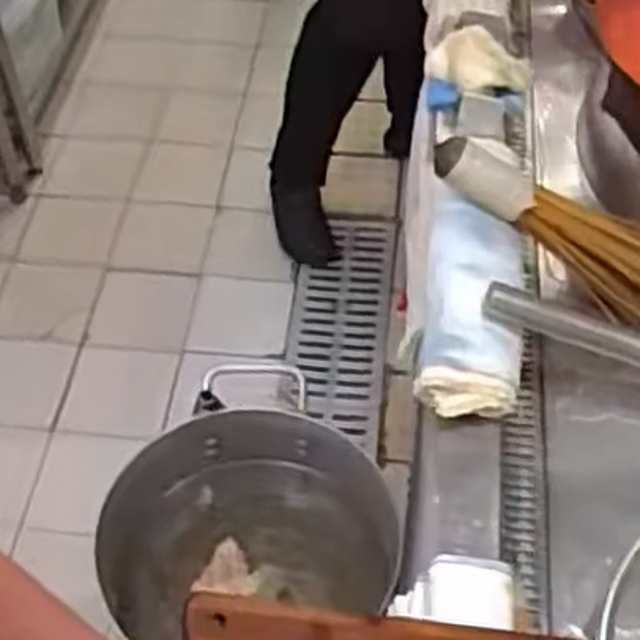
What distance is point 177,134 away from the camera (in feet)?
7.724

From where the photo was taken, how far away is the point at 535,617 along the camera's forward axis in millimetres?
892

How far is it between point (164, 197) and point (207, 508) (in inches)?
47.45

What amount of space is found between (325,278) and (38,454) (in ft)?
2.110

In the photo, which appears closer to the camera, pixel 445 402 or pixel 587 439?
pixel 445 402

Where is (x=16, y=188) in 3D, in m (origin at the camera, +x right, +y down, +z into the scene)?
(-0.645, -0.280, 2.159)

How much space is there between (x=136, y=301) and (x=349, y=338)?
44.9 cm

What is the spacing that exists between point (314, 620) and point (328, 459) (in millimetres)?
455

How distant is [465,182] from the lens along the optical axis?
103.5cm

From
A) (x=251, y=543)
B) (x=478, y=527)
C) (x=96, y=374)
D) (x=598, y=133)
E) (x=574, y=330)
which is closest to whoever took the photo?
(x=478, y=527)

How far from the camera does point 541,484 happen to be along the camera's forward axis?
0.985 m

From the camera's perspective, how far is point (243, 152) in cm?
231.9

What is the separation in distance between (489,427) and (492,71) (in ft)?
1.450

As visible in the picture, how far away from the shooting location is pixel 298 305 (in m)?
2.018

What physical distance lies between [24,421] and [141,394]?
0.707 ft

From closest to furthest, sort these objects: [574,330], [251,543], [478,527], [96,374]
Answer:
[478,527] < [574,330] < [251,543] < [96,374]

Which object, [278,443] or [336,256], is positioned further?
[336,256]

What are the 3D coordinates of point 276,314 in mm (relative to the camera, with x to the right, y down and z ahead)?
(-85, -11, 1992)

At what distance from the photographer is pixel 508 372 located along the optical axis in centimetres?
92.2

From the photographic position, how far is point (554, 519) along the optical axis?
37.88 inches

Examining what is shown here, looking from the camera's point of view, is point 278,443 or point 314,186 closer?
point 278,443

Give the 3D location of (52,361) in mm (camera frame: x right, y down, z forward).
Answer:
(-516, 81, 1967)

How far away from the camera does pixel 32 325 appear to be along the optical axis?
202.1 cm
